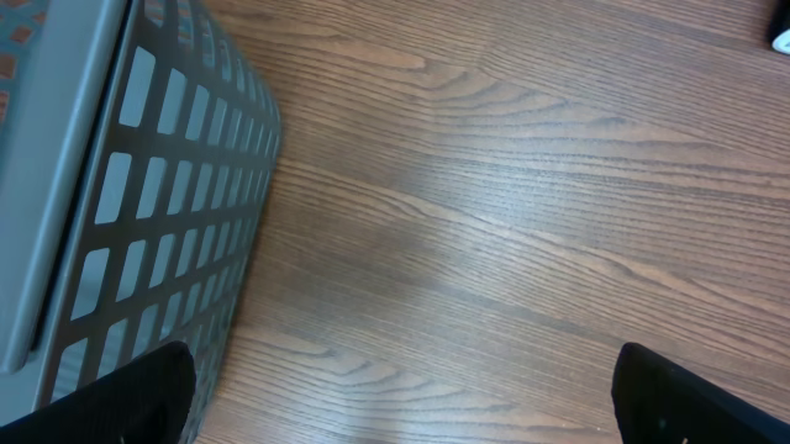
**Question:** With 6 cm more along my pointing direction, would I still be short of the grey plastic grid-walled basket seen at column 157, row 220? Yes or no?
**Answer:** Yes

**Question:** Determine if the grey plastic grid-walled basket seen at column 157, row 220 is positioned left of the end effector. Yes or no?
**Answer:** Yes

